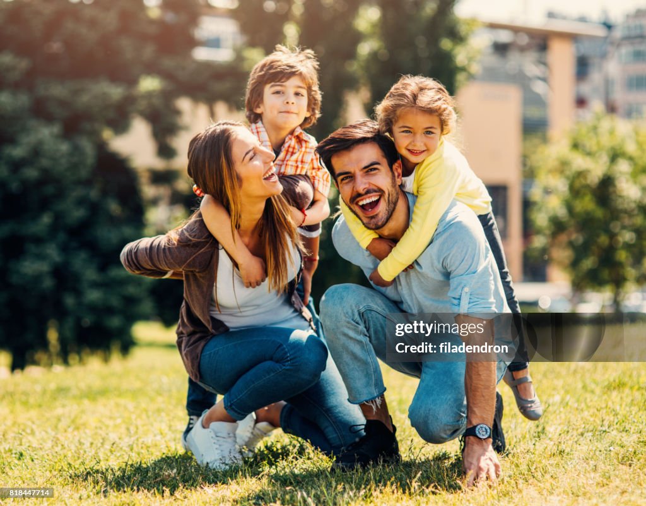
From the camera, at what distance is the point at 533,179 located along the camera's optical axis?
1596 inches

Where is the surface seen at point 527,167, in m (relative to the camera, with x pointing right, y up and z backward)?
(10.70, 4.50, -37.91)

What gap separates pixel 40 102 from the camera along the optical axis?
10336 mm

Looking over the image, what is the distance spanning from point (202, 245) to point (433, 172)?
0.97 metres

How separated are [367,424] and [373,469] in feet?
0.65

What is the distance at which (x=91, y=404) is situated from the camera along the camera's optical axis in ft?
16.1

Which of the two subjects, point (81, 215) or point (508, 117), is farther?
point (508, 117)

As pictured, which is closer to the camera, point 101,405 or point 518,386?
point 518,386

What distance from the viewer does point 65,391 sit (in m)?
5.81

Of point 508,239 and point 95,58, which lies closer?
point 95,58

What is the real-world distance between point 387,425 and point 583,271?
19.1 meters

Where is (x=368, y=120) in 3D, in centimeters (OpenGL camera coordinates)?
(19, 56, -305)

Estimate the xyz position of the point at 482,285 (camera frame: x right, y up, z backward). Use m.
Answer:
(0.57, -0.12, -2.61)

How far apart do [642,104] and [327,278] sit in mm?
49268

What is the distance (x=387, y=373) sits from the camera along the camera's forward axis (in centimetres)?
579

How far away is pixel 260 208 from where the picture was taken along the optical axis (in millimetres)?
2934

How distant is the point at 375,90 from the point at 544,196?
39.4ft

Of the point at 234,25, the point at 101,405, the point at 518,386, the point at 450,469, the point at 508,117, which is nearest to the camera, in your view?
the point at 450,469

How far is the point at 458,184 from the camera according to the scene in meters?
2.90

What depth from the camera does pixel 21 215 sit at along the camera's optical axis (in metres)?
10.1

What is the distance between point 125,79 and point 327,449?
29.0ft

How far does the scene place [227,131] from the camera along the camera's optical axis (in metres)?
2.87

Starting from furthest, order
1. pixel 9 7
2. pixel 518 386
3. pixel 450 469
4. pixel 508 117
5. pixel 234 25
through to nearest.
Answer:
pixel 508 117 > pixel 234 25 > pixel 9 7 > pixel 518 386 > pixel 450 469
